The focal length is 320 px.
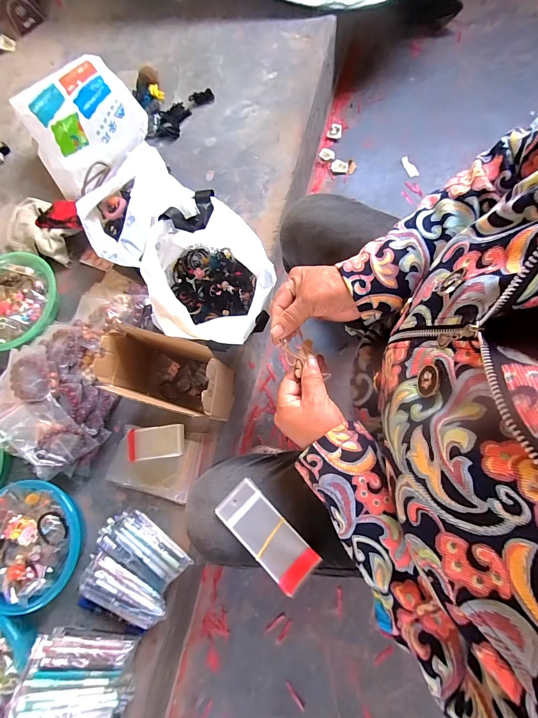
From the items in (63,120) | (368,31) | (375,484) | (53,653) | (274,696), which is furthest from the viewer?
(368,31)

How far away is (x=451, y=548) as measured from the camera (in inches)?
7.76

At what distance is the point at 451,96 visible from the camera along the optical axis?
1.029m

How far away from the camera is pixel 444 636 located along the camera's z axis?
0.812 ft

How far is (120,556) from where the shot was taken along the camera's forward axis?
2.012ft

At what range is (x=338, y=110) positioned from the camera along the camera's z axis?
1070 mm

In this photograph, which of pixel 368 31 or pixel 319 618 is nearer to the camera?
pixel 319 618

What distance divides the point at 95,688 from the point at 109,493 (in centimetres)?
30.2

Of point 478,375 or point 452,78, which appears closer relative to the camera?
point 478,375

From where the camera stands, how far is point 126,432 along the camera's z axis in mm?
711

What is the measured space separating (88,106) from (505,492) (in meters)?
1.051

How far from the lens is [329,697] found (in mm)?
711

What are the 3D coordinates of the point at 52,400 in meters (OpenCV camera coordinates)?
(-0.425, 0.081, 0.649)

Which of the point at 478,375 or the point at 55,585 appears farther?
the point at 55,585

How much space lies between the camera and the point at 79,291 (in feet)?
2.769

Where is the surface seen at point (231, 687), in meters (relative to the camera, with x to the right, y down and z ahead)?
(-0.084, 0.741, 0.742)

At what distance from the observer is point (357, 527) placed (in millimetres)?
289

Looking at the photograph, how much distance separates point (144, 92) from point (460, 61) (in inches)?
40.27

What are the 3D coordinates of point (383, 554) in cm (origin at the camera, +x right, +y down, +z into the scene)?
(9.9, 16.8, 27.7)

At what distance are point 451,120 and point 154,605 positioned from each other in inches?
58.99

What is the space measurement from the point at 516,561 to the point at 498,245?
7.49 inches

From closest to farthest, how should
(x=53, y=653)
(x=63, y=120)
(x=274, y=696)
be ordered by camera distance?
(x=53, y=653) < (x=274, y=696) < (x=63, y=120)

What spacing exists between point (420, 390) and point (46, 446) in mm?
698
